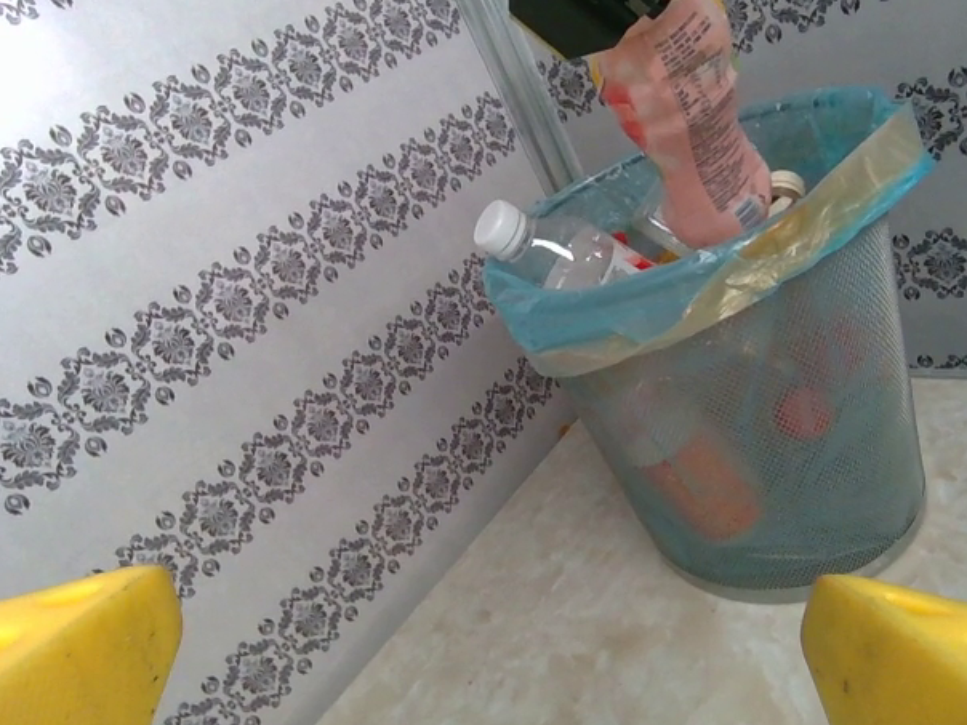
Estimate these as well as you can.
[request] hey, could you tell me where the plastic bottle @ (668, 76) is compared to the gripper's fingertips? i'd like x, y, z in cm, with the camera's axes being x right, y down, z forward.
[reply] 8.6, -17.5, 20.3
